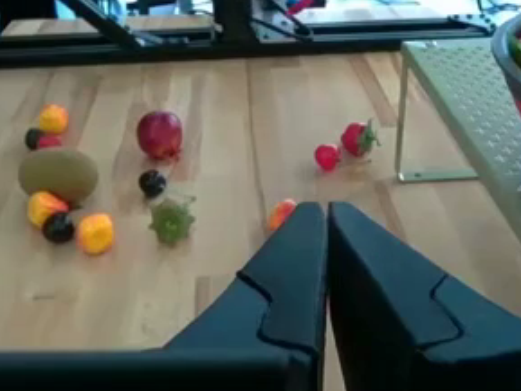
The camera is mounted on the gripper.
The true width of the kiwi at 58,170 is 41 mm.
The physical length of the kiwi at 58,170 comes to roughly 68 mm.
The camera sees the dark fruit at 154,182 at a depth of 532 mm.
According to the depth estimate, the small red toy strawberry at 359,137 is 587 mm from the camera.
